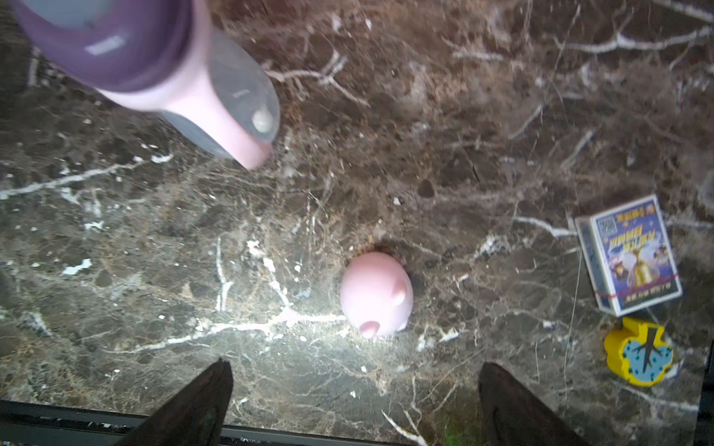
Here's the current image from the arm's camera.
To bring the tool in line with the small printed box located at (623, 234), nudge it right.
Along the tool axis, the small printed box sits beyond the tool tip by 13.7 centimeters.
